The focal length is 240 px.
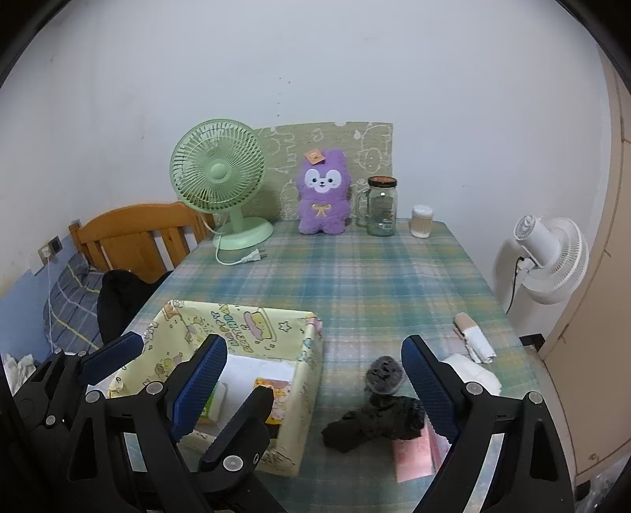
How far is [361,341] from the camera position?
1.077ft

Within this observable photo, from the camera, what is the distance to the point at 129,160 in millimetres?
622

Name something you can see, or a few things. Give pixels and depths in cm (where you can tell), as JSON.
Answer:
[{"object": "dark crumpled cloth", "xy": [379, 422], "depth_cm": 18.9}, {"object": "table", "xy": [375, 276], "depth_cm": 45.1}, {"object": "green fan", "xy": [219, 182], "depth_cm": 45.1}, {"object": "purple plush", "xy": [323, 193], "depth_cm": 56.3}, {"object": "pink pack", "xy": [418, 454], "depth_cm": 17.7}, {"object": "glass jar", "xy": [381, 207]}]

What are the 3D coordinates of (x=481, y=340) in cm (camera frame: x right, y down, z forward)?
(23.8, 9.7, 27.4)

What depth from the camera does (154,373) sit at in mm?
226

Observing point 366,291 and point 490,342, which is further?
point 366,291

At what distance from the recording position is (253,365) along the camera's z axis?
11.54 inches

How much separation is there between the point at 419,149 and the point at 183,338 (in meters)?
0.677

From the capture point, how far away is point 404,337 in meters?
0.323

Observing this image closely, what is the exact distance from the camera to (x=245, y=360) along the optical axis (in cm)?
29.8

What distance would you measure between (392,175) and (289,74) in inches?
15.42

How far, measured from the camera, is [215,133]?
40.7 centimetres

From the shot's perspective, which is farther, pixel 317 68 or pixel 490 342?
pixel 317 68

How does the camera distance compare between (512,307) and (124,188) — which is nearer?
(124,188)

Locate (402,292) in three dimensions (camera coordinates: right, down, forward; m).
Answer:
(0.157, 0.036, 0.406)

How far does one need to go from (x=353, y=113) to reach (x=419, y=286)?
456mm

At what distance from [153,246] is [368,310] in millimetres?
836

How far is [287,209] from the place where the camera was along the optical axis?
69.8 centimetres
